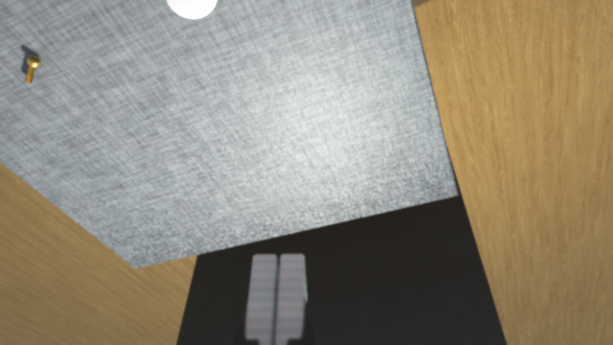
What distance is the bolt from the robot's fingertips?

41.4cm

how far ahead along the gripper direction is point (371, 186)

31.8cm

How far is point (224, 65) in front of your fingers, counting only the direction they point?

31.4cm

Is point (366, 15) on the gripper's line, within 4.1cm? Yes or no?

no

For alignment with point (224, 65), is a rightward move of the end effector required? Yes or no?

no

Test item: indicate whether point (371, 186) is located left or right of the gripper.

right

